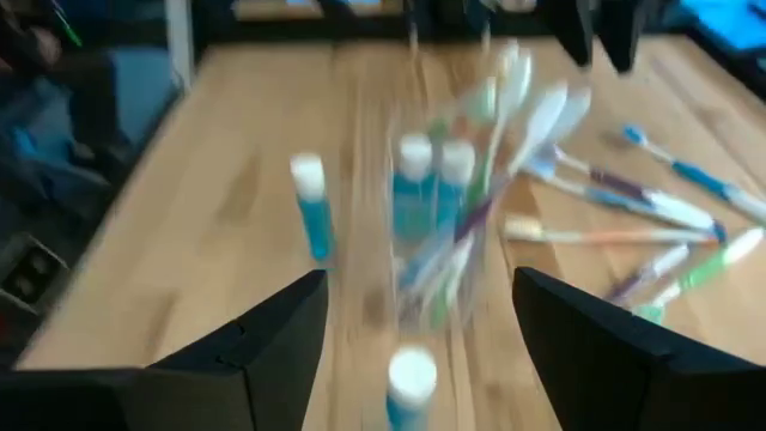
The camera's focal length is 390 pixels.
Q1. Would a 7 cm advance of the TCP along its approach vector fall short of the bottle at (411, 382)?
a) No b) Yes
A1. a)

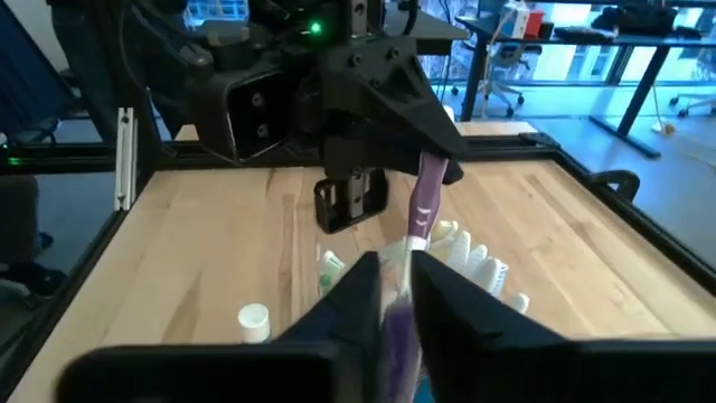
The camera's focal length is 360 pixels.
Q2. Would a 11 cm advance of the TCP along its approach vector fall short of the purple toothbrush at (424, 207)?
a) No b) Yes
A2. a)

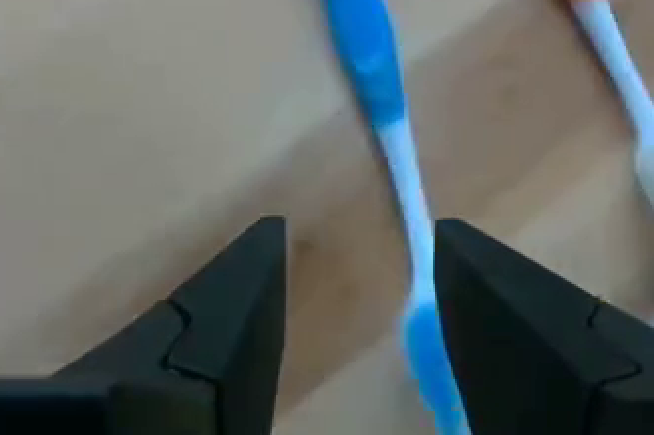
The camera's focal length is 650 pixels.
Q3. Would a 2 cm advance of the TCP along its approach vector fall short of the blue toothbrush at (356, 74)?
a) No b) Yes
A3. b)

